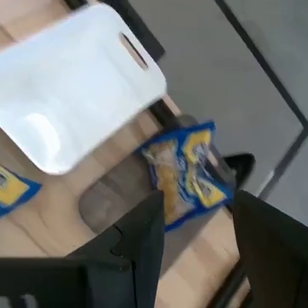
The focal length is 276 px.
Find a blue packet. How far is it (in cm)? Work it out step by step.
Pixel: (183, 172)
Endpoints: (171, 130), (205, 213)
Size in pixels = √((205 − 171)² + (213 − 130)²) = 90 px
Real size ≈ 12.6 cm
Depth = focal length × real size ÷ size in pixels = 276 × 12.6 ÷ 90 = 38.6 cm
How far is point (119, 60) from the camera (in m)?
0.383
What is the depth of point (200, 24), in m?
1.531
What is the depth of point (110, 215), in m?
0.391
